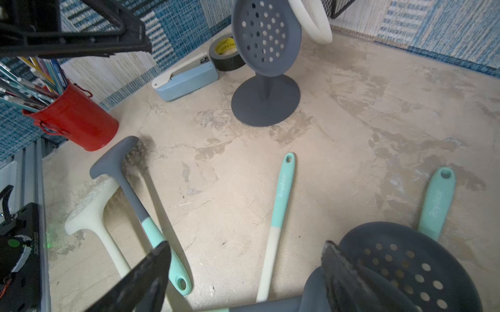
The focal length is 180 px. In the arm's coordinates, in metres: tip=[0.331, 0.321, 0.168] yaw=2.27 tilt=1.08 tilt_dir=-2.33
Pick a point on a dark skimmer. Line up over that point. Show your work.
Dark skimmer: at (406, 270)
Where the gripper would land: (272, 271)
Error right in the picture ≈ 0.126 m
Error up in the picture ≈ -0.002 m
Picture right, in the arm's axes = (cos(yaw), sin(yaw)) = (cos(2.27), sin(2.27)) = (-0.644, 0.765)
Picture up, in the arm's axes = (-sin(yaw), cos(yaw)) = (-0.765, -0.644)
Move = error right × picture right + error up × picture up = 0.126 × (-0.644, 0.765) + (-0.002) × (-0.765, -0.644) = (-0.080, 0.098) m
Target = tip + move = (0.331, 0.321) + (-0.080, 0.098) = (0.251, 0.419) m
Length of the move = √((-0.080)² + 0.098²) = 0.127 m
Lined up to begin with (within 0.02 m)? 0.127 ≥ 0.02, so no
